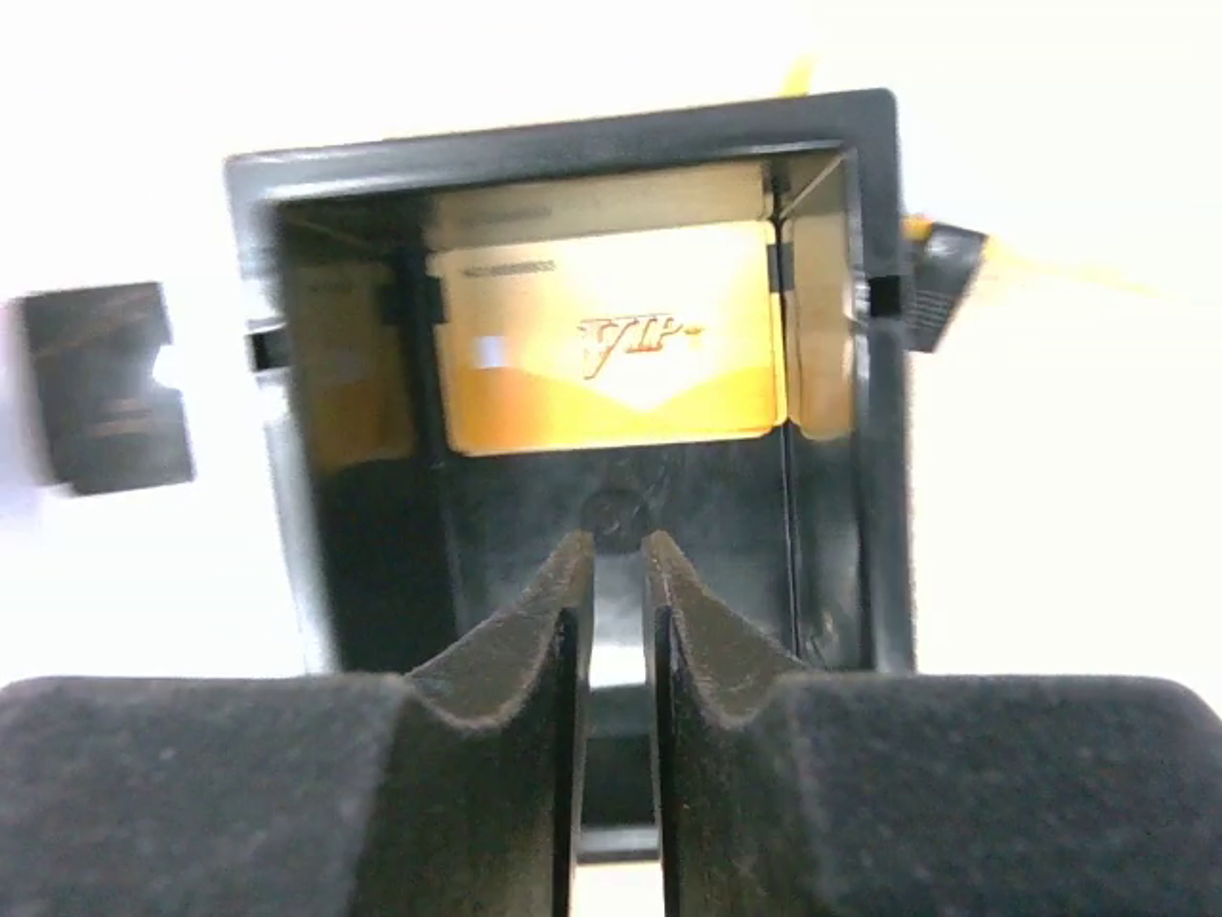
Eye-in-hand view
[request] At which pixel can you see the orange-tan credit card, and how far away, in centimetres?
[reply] (611, 344), 20.5 cm
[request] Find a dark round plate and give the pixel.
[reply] No dark round plate in view, so I can't say.
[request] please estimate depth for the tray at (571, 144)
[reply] 13.4 cm or so.
